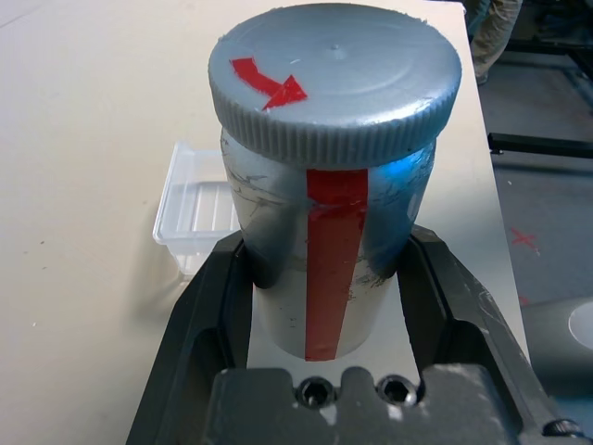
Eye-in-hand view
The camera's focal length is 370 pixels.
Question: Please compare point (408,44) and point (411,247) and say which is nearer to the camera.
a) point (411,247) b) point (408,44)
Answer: b

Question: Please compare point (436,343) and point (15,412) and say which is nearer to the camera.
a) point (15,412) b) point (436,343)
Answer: b

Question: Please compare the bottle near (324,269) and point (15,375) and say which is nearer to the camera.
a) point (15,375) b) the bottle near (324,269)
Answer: b

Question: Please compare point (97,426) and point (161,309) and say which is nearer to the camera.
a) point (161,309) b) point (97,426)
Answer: b

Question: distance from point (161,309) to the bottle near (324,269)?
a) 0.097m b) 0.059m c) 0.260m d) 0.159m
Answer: d

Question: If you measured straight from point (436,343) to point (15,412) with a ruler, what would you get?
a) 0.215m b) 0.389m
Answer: a

